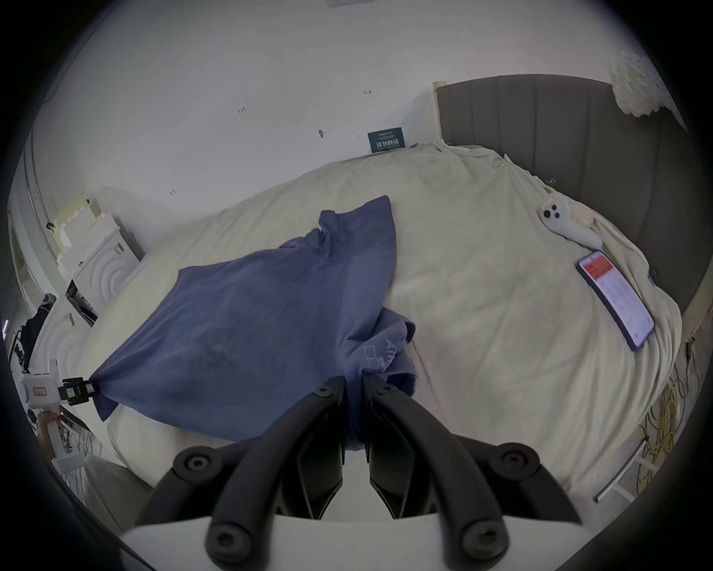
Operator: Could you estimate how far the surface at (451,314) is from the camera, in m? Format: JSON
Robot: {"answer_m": 0.22}
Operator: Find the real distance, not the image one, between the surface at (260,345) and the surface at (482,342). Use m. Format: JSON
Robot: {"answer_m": 0.26}
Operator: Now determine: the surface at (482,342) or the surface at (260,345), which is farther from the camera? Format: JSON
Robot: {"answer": "surface at (260,345)"}
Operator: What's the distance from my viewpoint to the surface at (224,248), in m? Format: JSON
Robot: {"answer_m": 0.51}
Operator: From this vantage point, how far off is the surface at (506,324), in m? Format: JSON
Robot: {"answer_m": 0.19}
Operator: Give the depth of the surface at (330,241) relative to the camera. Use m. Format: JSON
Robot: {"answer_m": 0.34}
